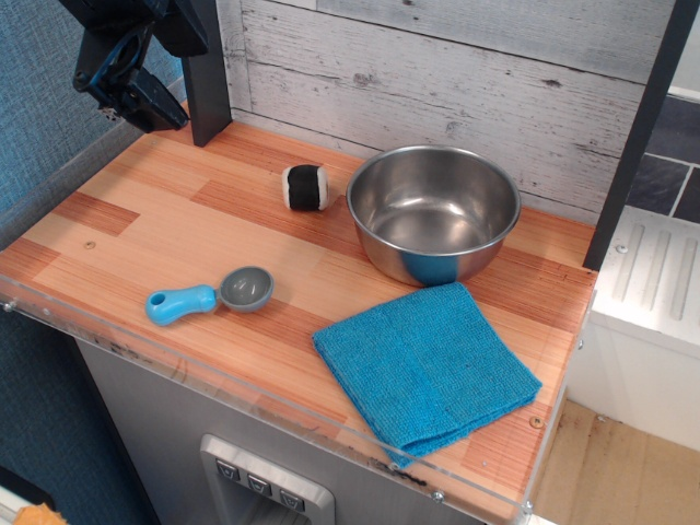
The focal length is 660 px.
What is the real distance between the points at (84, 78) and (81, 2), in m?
0.04
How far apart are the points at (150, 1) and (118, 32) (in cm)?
2.4
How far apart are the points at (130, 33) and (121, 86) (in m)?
0.03
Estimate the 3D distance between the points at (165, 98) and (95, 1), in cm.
5.8
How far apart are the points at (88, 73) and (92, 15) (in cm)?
3.0
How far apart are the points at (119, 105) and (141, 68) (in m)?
0.02
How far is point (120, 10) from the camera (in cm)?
31.7
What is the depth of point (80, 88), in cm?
31.5
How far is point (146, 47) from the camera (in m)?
0.35
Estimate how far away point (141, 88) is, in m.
0.33
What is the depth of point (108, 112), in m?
0.33
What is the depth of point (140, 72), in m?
0.33
